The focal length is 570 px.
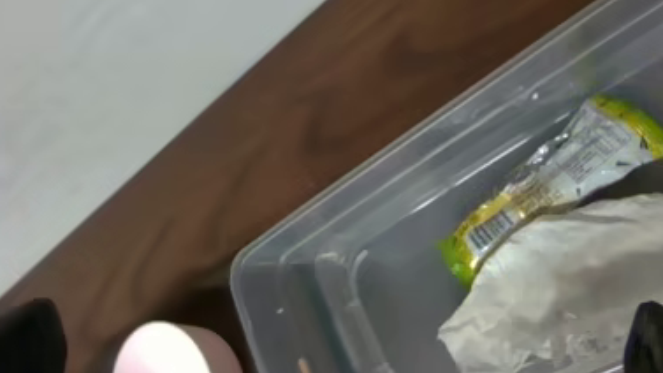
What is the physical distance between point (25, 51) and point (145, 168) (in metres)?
0.20

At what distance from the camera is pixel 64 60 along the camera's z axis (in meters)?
0.39

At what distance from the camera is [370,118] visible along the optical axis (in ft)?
1.35

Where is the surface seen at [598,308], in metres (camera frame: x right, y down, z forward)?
(0.139, 0.063, 0.300)

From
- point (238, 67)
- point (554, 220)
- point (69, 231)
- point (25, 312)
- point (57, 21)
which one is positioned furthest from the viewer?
point (69, 231)

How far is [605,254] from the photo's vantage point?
29.4 cm

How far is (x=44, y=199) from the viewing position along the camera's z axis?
53.3 cm

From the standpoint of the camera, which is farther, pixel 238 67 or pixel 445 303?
pixel 238 67

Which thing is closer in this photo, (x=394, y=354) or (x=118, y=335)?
(x=394, y=354)

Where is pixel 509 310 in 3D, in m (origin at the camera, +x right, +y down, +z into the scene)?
(0.097, 0.067, 0.315)

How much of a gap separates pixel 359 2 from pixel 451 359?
0.846 feet

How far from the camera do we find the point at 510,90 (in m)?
0.27

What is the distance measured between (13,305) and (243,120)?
39.6 cm

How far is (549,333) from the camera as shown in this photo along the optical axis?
31.1cm

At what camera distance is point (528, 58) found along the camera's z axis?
0.25 metres

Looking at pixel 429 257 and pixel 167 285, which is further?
pixel 167 285

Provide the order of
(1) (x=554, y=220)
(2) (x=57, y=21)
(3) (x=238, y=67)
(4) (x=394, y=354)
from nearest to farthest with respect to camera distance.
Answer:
(1) (x=554, y=220) → (2) (x=57, y=21) → (4) (x=394, y=354) → (3) (x=238, y=67)

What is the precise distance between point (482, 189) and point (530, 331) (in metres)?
0.09

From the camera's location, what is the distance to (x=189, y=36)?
1.355 feet

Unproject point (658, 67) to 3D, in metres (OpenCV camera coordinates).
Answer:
(0.180, -0.065, 0.306)

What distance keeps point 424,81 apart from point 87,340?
42.7 centimetres

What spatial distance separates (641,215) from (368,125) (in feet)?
0.62

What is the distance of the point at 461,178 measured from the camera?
0.36 metres
